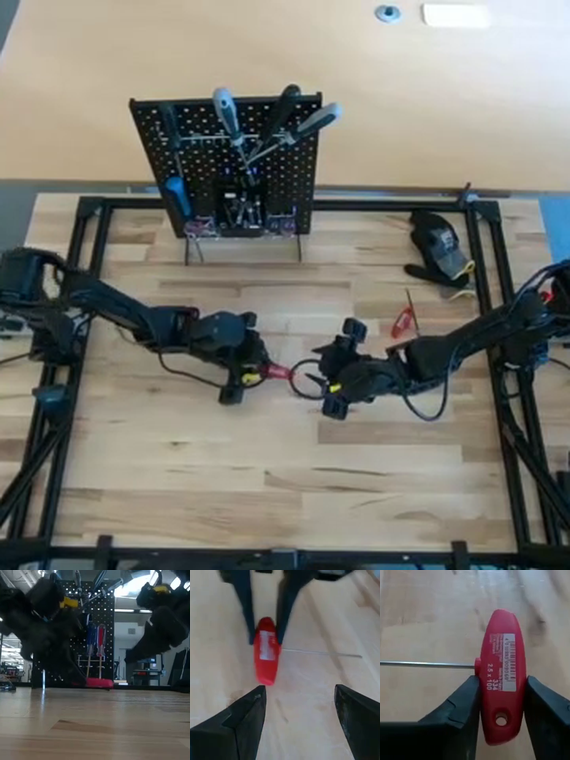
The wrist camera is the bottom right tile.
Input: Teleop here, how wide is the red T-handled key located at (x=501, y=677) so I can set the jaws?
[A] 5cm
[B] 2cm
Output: B
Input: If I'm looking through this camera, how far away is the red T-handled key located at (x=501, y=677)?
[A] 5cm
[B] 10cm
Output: B
